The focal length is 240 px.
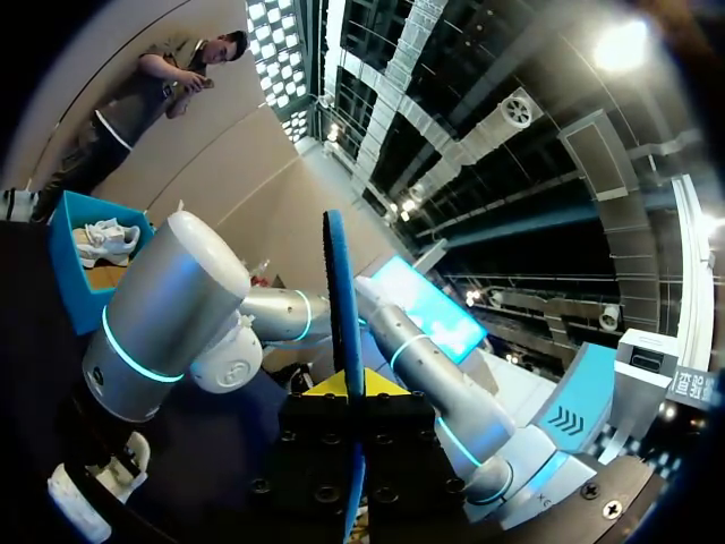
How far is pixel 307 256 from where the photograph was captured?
2.281 meters

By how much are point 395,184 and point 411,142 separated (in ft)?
6.135

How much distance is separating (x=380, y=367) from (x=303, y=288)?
40.78 inches

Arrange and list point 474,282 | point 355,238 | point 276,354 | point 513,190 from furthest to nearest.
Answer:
point 474,282, point 513,190, point 355,238, point 276,354

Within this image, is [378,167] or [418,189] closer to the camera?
[418,189]

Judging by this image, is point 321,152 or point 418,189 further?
point 321,152

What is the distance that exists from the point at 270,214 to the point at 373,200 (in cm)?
630.9

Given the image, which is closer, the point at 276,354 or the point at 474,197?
the point at 276,354

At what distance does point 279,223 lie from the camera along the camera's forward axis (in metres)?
2.322

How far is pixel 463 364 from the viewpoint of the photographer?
2.172 metres

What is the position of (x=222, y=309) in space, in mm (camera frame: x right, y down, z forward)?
(-100, 23, 153)

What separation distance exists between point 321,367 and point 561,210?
15.150ft

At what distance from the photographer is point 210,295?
5.44 inches

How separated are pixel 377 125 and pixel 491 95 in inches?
113.52

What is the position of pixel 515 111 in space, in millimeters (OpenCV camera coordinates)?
(2399, -2555, 2422)

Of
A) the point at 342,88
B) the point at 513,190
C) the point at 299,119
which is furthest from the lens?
the point at 299,119

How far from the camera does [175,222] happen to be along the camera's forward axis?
0.129 m

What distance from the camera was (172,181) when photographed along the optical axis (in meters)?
1.678

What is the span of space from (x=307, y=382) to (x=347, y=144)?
24.004ft

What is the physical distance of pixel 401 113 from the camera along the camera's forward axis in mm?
4263

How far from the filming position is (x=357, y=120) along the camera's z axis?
561.1cm

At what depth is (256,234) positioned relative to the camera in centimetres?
230.3

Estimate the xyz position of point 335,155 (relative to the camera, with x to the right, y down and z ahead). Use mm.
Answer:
(-841, -4232, 7546)
